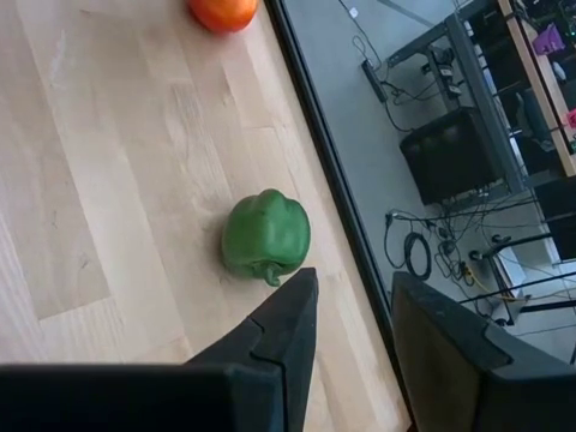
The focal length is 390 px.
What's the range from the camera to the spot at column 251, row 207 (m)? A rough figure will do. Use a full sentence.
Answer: The distance between the lens and the spot at column 251, row 207 is 0.36 m.
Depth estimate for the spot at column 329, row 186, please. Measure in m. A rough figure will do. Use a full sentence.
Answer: Relative to the camera, the spot at column 329, row 186 sits at a depth of 0.52 m.
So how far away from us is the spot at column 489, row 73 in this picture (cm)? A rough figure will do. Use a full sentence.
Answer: In this image, the depth of the spot at column 489, row 73 is roughly 255 cm.
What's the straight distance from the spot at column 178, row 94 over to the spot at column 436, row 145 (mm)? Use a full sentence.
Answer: The segment joining the spot at column 178, row 94 and the spot at column 436, row 145 has a length of 2233 mm.
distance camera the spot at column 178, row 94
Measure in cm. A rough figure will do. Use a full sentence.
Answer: The spot at column 178, row 94 sits 41 cm from the camera.
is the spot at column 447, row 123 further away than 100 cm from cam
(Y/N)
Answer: Y
